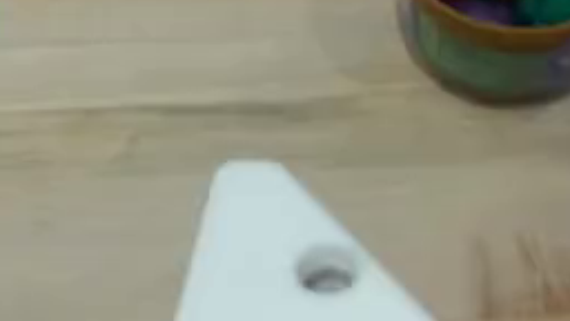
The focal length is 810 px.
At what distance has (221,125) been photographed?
540mm

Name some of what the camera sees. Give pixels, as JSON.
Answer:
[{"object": "bare white holder", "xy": [277, 315]}]

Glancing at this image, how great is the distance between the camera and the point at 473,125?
1.669 feet

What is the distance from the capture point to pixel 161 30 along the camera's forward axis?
0.590m

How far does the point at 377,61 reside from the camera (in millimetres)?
545

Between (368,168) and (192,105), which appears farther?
(192,105)

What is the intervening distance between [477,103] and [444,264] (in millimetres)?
113

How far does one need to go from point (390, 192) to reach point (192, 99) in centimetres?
15.0

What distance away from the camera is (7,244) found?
522 mm

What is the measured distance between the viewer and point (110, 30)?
59.9 cm

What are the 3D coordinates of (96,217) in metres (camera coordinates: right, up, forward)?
(-0.110, -0.033, 0.521)

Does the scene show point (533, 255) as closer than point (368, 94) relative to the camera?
Yes

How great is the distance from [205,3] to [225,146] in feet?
0.404

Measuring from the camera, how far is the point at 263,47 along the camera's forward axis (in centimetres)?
56.6

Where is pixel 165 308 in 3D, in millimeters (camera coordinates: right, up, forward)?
(-64, -82, 484)

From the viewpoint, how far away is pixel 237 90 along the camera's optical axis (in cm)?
55.2

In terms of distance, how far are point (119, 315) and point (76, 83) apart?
0.174 m
